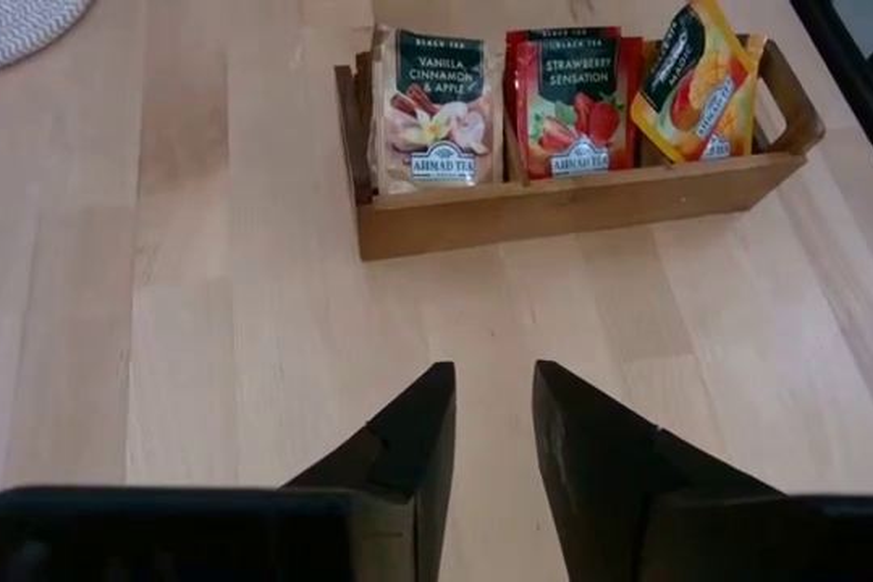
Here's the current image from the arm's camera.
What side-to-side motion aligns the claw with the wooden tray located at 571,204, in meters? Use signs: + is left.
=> -0.055
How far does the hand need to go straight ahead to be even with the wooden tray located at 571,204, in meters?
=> 0.174
